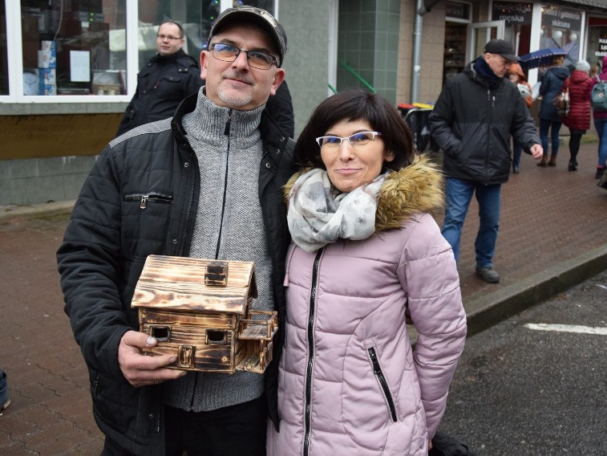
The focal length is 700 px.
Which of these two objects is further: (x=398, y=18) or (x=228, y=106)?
(x=398, y=18)

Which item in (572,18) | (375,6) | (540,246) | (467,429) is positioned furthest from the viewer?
(572,18)

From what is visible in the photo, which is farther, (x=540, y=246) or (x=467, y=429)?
(x=540, y=246)

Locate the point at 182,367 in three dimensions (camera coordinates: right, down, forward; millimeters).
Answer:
(-315, 362, 1828)

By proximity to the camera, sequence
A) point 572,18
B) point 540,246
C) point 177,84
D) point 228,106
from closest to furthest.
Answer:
point 228,106 < point 177,84 < point 540,246 < point 572,18

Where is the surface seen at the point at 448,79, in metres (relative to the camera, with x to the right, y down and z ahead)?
(1.27, -1.30, 6.19)

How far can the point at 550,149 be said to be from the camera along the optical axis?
1520 cm

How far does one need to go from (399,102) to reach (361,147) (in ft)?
37.5

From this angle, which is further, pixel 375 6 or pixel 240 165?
pixel 375 6

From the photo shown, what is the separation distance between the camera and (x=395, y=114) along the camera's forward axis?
2.29 m

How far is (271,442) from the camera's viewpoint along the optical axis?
229 cm

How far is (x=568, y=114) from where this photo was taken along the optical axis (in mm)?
12524

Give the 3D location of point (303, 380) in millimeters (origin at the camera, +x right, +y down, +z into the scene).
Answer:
(0, 476, 2194)

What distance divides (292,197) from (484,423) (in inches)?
96.0

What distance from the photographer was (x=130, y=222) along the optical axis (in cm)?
206

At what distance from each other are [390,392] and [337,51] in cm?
1129

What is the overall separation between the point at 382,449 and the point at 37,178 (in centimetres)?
701

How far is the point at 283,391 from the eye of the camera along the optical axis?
2238 millimetres

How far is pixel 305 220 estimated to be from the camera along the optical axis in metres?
2.13

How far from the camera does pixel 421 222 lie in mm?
2220

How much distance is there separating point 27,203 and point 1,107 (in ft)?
3.94

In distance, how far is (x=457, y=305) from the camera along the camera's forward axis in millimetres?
2241

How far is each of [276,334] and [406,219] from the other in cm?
55
